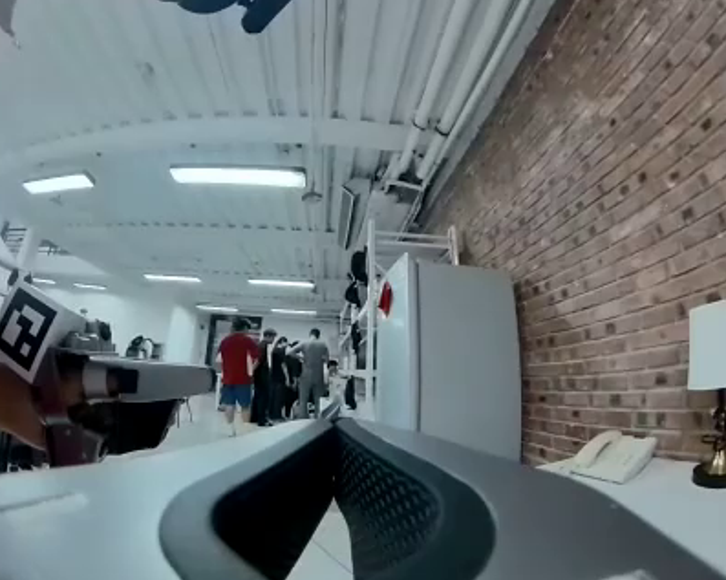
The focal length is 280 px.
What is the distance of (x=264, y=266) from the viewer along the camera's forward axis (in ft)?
14.661

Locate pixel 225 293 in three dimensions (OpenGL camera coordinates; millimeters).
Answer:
(-2438, -67, -4565)

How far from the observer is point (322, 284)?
4.610m

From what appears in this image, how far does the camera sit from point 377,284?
5.707 ft

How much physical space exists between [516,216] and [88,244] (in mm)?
6417

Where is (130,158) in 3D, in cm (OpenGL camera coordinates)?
(-247.5, 143.4, -222.3)

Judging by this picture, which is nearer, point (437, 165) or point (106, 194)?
point (437, 165)

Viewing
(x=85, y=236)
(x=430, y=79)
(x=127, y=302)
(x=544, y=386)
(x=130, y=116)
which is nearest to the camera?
(x=544, y=386)

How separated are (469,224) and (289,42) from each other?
170.5 centimetres

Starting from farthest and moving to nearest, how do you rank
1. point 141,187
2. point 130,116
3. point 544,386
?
point 141,187 > point 130,116 > point 544,386

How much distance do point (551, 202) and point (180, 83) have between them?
257.9cm

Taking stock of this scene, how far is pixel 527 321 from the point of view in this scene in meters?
1.227

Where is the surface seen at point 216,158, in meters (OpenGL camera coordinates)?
(-1.460, 1.340, -2.407)

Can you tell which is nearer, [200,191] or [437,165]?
[437,165]

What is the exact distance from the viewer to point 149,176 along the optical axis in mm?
2550

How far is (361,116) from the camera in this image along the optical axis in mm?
2005

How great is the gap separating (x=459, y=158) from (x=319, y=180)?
1.473 metres

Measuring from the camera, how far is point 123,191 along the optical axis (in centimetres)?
272.2

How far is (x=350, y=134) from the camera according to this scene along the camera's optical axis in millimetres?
2028

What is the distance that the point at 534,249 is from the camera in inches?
47.14

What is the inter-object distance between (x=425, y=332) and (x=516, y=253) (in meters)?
0.686

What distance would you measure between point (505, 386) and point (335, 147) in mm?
2300

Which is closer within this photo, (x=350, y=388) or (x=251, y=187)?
(x=350, y=388)
